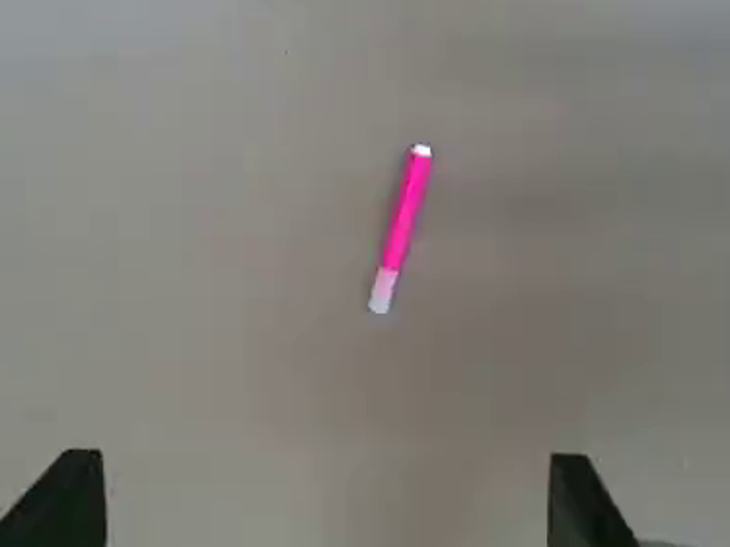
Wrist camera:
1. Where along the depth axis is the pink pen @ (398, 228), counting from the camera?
56.4 cm
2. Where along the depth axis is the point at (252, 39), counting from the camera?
52.5 cm
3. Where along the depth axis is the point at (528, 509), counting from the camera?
66.1 cm
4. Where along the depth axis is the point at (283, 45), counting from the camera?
52.7 cm
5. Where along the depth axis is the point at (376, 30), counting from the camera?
52.5 cm
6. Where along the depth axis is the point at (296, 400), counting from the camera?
61.9 cm
